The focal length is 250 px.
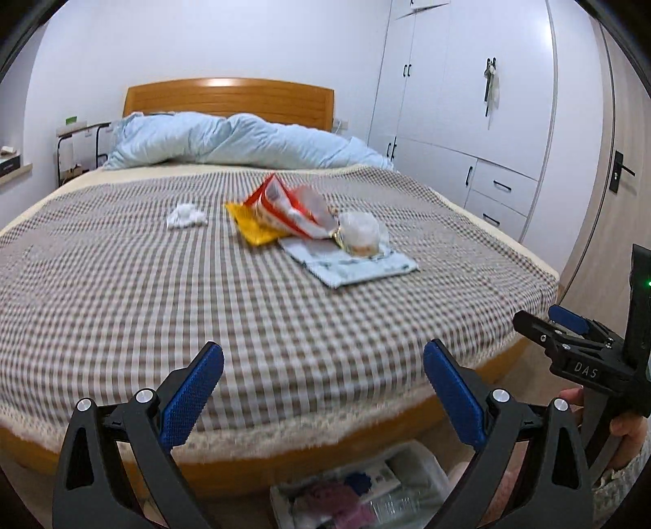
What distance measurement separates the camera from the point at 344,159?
0.968 metres

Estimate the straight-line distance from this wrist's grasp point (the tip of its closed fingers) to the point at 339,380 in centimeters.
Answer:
7.3

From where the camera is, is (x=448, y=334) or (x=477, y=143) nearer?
(x=448, y=334)

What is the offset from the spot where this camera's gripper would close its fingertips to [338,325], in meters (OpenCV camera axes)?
(0.015, 0.012, 0.092)

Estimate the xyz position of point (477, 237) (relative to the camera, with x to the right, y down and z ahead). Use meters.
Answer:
(0.407, -0.096, 0.560)

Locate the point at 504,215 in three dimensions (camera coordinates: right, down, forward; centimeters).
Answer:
(98.5, -31.6, 106.3)

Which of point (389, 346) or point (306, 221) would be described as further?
point (306, 221)

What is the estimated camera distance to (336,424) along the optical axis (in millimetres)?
179

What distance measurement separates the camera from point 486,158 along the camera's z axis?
1.086 metres

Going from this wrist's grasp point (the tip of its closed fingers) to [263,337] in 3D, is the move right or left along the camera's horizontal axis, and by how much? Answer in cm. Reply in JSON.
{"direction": "left", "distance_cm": 4.7}

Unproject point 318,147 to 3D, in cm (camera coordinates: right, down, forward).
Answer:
(-1.3, -51.9, 94.5)

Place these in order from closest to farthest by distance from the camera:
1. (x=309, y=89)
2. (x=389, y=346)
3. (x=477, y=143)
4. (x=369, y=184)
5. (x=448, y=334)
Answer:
1. (x=389, y=346)
2. (x=448, y=334)
3. (x=369, y=184)
4. (x=477, y=143)
5. (x=309, y=89)

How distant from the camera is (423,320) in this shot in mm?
247

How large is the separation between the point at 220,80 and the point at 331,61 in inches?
38.43

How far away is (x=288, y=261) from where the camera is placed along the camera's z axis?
0.307m

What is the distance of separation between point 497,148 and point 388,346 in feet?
4.653

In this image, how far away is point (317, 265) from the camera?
297 mm

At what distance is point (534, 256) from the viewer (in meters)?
0.585

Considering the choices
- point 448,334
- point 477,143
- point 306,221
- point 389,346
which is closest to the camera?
point 389,346

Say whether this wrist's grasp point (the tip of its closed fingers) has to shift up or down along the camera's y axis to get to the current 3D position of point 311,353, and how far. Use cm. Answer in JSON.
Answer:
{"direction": "down", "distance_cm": 2.8}

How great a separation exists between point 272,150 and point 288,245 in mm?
727

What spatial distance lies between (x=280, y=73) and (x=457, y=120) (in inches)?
56.34

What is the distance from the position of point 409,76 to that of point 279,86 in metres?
1.061

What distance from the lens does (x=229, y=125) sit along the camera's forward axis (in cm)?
86.0

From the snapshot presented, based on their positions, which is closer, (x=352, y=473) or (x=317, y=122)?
(x=352, y=473)

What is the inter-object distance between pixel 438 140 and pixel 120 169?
1928 mm

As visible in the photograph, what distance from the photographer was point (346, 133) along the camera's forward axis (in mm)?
2069
